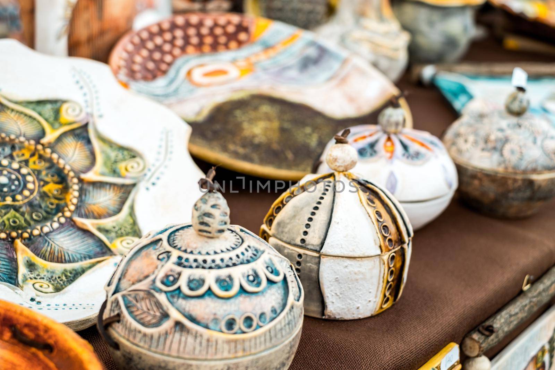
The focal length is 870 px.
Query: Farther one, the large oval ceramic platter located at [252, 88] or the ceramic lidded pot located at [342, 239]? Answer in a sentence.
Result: My answer is the large oval ceramic platter.
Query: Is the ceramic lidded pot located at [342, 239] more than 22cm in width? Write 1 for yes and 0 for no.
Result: 0
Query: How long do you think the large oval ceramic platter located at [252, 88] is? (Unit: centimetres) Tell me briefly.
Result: About 31.3cm.
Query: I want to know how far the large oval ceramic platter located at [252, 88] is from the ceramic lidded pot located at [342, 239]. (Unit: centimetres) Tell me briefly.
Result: approx 31.9cm
